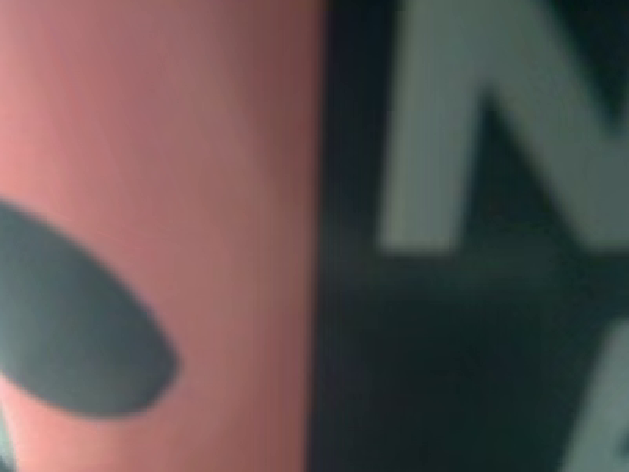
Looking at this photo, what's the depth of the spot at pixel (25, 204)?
about 48 mm
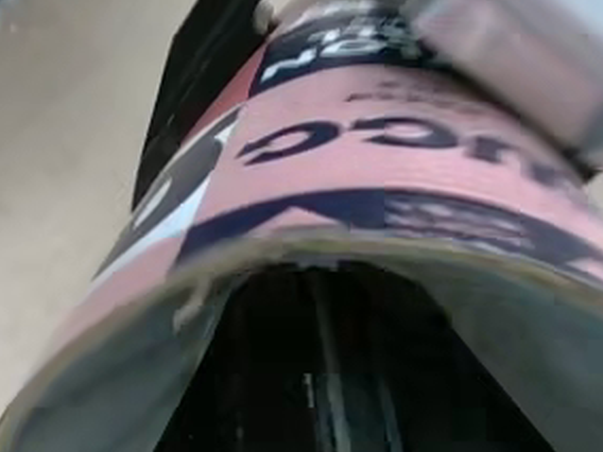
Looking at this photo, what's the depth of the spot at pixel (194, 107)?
about 138 mm
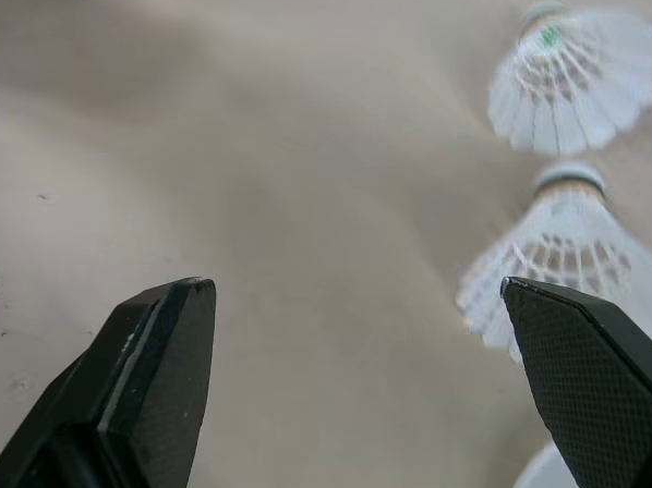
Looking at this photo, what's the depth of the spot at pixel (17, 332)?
about 161 mm
